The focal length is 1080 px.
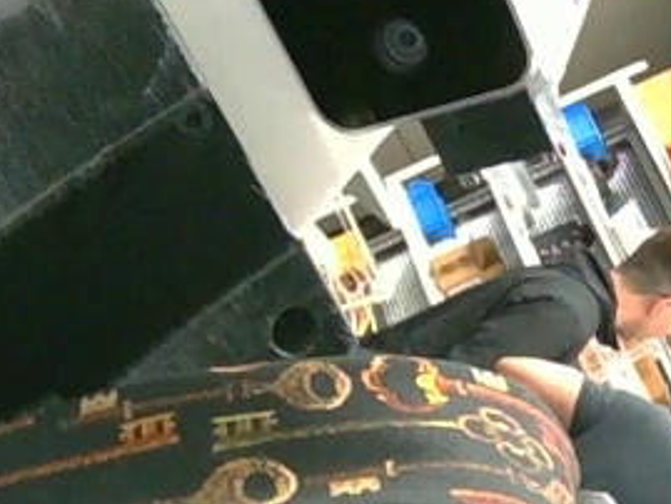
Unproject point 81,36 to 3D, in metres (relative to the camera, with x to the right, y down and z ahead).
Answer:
(-0.031, -0.027, 0.150)

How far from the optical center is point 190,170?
6.30 inches

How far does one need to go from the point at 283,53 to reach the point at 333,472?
3.92 inches

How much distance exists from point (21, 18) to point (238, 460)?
0.229ft

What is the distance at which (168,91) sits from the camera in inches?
6.17

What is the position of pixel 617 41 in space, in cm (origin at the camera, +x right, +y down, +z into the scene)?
(123.0, -92.4, 465.6)

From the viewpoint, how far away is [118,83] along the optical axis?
6.02 inches

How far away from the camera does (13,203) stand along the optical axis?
0.144m

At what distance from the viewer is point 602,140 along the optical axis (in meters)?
4.254

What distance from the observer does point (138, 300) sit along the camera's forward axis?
154 mm

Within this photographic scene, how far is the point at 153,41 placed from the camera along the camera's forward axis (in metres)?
0.156

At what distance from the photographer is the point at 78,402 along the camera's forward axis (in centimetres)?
11.7

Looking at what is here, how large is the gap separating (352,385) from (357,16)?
0.081m

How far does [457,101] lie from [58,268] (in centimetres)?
7.0

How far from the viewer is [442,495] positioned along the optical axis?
100 mm

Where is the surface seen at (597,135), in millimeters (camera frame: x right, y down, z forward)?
(1041, -466, 4229)

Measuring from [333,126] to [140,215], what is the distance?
46 millimetres

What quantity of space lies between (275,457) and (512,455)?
26mm
